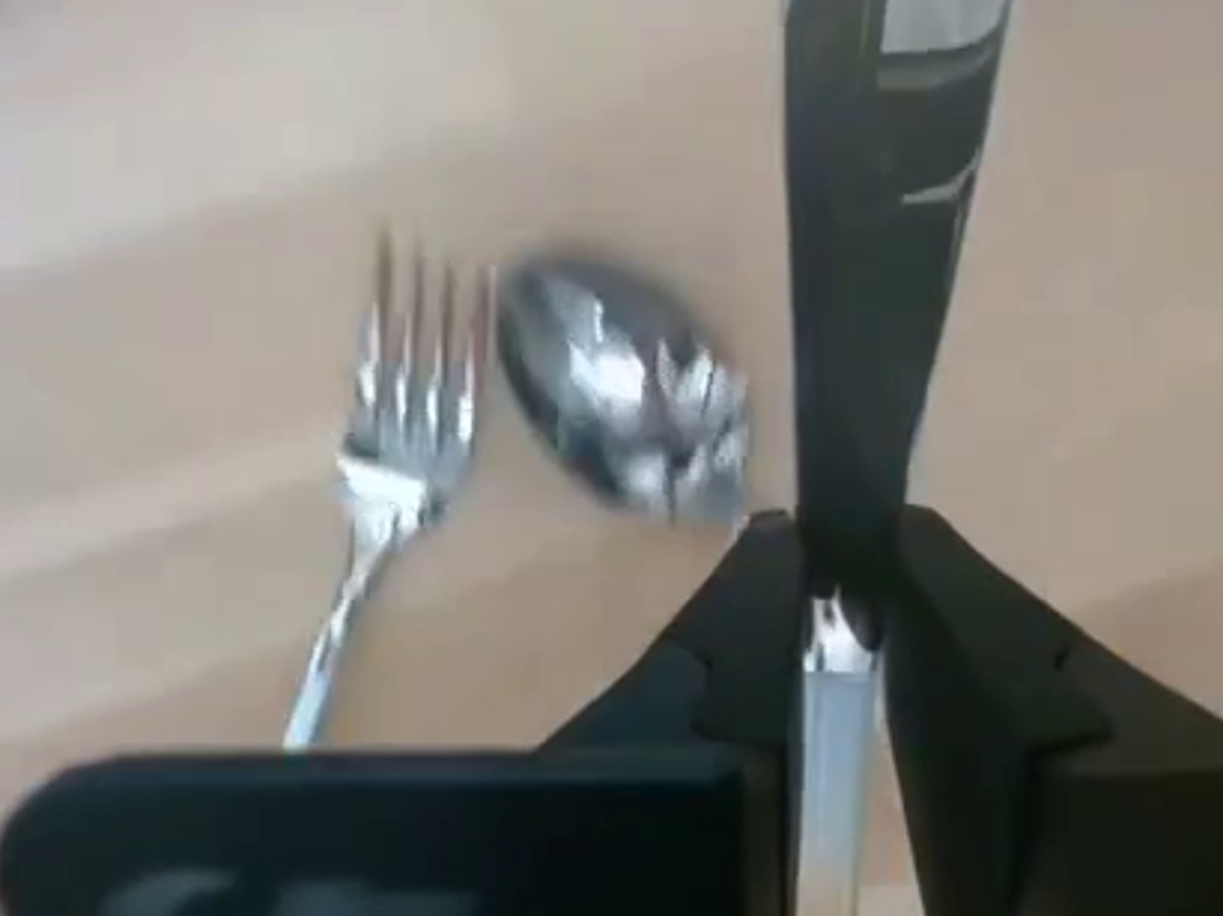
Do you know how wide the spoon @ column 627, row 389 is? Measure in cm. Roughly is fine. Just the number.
5
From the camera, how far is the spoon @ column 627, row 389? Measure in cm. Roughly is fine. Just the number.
19
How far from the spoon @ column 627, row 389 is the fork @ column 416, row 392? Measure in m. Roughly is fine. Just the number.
0.05
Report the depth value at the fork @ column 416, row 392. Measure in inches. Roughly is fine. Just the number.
8
